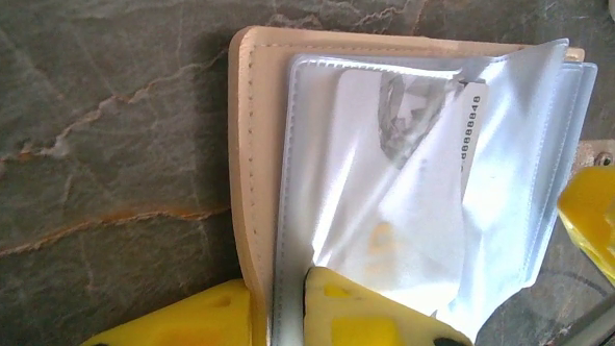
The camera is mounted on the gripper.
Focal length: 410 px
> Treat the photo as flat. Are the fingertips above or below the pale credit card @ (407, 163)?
below
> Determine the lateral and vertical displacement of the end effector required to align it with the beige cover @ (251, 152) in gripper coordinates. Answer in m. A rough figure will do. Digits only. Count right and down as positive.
-0.01, -0.03
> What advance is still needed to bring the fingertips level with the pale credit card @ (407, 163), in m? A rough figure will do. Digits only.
0.02
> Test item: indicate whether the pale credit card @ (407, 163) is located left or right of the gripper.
right
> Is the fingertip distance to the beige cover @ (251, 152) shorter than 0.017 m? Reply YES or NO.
NO
